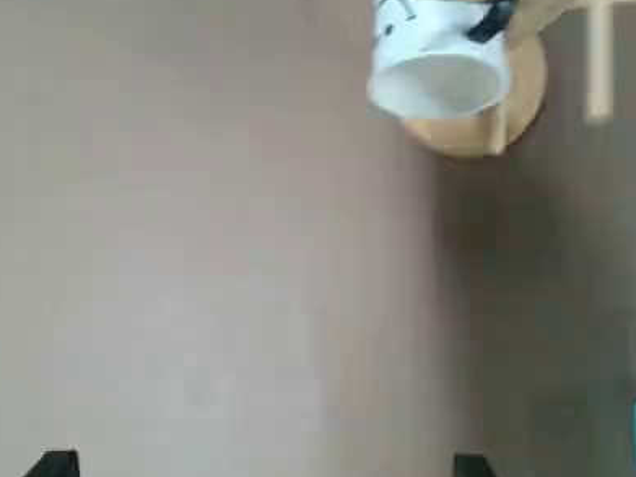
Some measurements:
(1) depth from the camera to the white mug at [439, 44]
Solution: 0.403 metres
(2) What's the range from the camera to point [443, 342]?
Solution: 0.627 metres
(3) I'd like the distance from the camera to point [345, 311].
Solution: 0.626 metres
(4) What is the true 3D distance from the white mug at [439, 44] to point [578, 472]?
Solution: 0.464 metres
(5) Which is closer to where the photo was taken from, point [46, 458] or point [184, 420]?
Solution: point [46, 458]
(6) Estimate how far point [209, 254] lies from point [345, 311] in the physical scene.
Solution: 0.146 metres
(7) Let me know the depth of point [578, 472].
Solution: 0.631 metres
